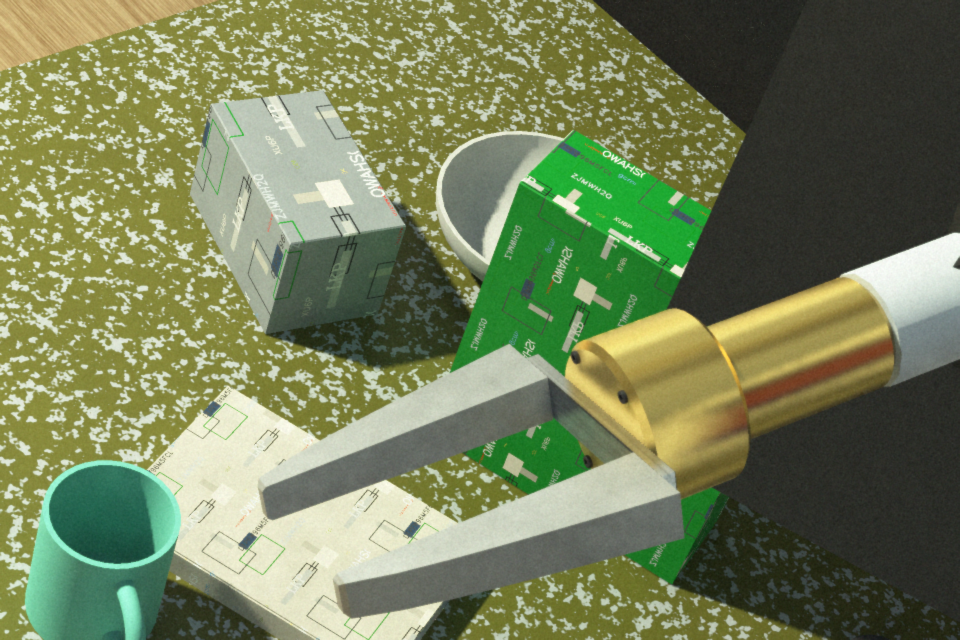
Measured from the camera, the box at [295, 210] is 51.1 in away.
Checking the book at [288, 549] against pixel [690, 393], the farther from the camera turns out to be the book at [288, 549].
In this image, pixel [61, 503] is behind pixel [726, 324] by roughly 12.9 in.
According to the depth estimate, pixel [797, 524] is 44.8 in from the camera.
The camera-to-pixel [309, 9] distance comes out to 61.4 in.
